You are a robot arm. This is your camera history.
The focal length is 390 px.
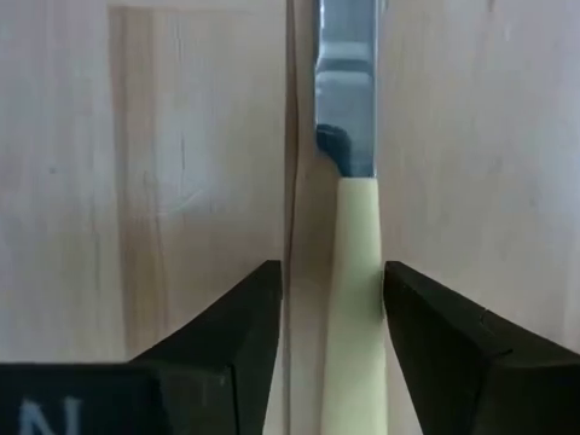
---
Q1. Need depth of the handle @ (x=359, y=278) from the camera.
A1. 4.3in.

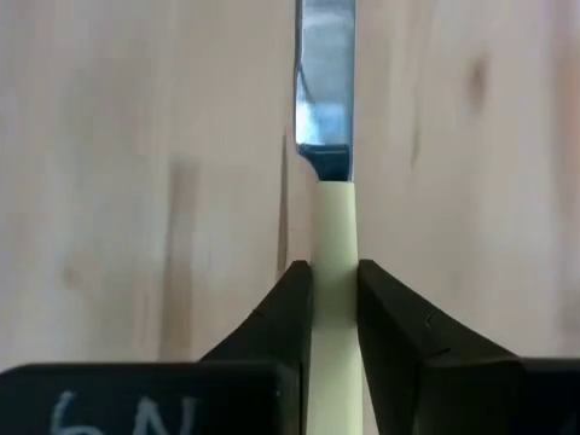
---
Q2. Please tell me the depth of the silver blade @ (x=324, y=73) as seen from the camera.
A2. 4.0in.

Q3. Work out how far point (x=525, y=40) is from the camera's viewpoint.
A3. 6.7in.

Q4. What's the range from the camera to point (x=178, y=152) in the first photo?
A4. 4.2in.

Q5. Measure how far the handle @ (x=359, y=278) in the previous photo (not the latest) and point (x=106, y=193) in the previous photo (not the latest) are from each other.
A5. 2.8in.

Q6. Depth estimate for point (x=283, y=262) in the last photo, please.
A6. 6.1in.

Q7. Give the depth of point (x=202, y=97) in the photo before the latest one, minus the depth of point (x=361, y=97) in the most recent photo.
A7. -2.3in.

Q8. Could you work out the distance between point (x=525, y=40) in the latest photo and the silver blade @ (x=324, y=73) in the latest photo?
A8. 4.9in.

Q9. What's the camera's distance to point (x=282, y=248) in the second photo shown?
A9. 6.1in.

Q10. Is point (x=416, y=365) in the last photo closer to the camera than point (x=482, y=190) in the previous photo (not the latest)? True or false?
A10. True.

